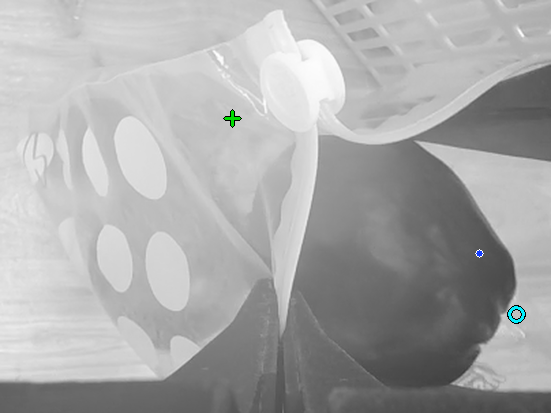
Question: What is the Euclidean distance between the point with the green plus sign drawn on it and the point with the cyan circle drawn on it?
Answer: 398 mm

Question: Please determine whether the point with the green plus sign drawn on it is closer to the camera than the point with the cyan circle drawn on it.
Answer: yes

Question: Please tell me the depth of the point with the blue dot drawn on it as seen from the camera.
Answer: 144 mm

